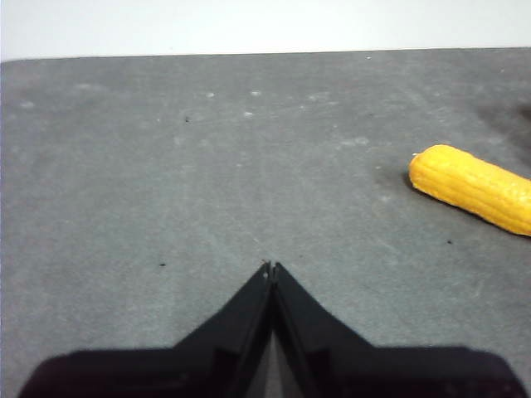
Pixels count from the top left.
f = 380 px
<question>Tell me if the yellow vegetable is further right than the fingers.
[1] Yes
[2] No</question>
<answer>1</answer>
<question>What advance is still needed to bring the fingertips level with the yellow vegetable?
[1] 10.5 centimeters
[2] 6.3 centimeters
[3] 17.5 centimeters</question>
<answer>3</answer>
